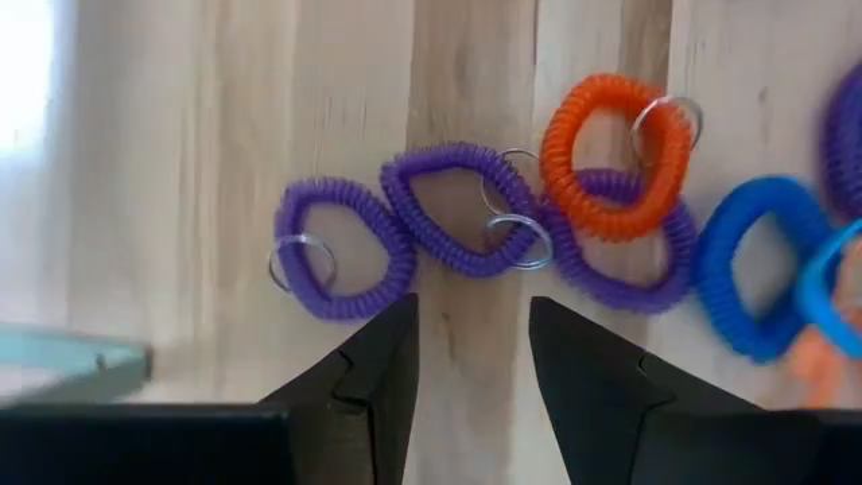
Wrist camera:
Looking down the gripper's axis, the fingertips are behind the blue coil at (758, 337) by 22 mm.
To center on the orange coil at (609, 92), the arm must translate right.
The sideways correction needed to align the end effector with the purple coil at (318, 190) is 52 mm to the left.
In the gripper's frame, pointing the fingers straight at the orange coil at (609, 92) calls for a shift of 47 mm to the right and 54 mm up.
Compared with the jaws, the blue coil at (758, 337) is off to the right.
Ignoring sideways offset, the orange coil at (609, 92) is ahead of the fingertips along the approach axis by 54 mm.
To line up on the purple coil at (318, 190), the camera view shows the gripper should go up.
